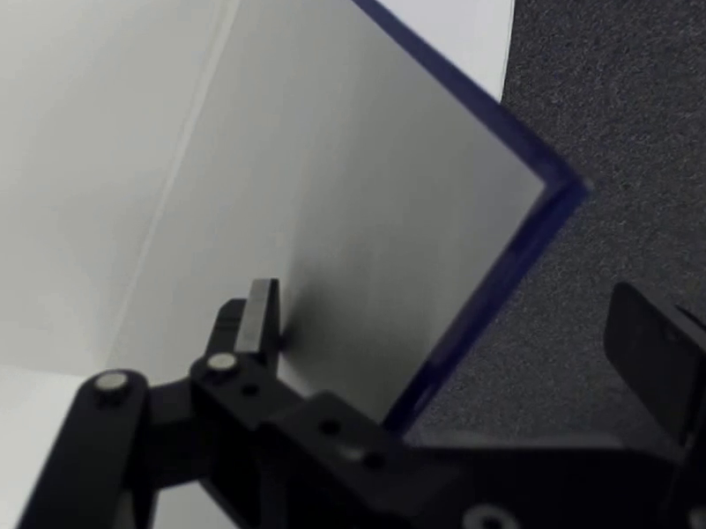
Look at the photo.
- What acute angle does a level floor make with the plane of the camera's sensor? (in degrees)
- approx. 40 deg
